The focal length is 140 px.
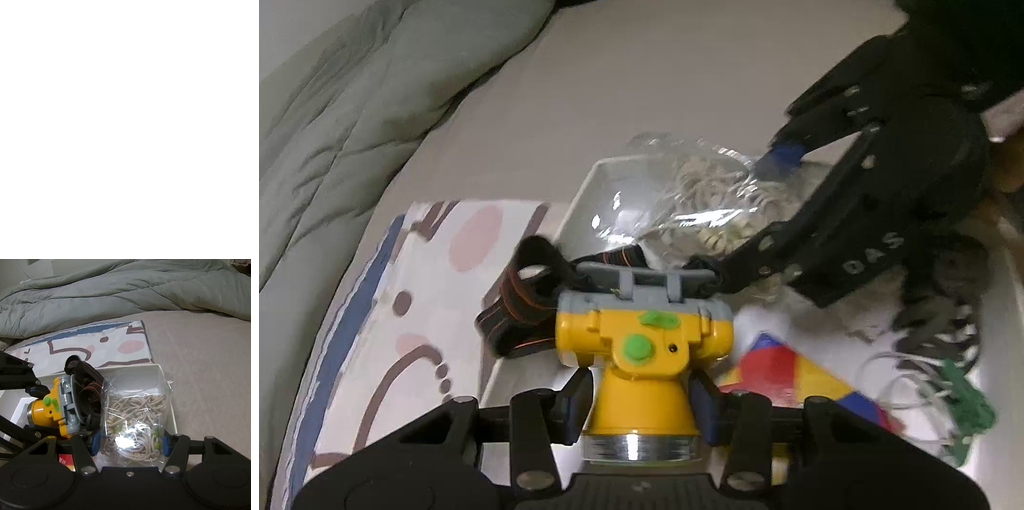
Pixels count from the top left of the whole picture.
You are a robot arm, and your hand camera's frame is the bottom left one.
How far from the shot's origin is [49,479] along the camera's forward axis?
4.3 centimetres

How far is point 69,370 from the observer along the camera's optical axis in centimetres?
17.8

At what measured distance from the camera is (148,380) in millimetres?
227

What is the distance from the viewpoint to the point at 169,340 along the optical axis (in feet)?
1.214

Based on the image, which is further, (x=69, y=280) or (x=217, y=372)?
(x=69, y=280)

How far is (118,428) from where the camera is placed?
127 millimetres

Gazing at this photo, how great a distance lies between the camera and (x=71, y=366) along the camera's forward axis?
0.179 metres

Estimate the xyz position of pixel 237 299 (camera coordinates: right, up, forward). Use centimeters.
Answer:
(52.5, 42.2, 43.7)

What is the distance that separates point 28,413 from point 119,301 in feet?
1.698

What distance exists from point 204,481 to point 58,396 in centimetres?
15.3

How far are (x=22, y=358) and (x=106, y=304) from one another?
36.7 cm

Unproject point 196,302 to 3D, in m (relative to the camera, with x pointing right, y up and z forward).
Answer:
(0.296, 0.354, 0.484)

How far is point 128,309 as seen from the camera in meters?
0.517

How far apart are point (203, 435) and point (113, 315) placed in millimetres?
511

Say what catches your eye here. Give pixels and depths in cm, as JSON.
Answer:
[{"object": "box", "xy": [174, 421], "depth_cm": 12.7}, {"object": "headlamp", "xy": [55, 409], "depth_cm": 14.4}, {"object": "bed", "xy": [215, 367], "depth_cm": 27.7}, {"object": "grey quilt", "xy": [118, 292], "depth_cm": 49.1}]

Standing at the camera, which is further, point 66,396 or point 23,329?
point 23,329

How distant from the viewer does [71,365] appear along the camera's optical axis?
179mm

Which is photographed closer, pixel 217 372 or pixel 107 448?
pixel 107 448
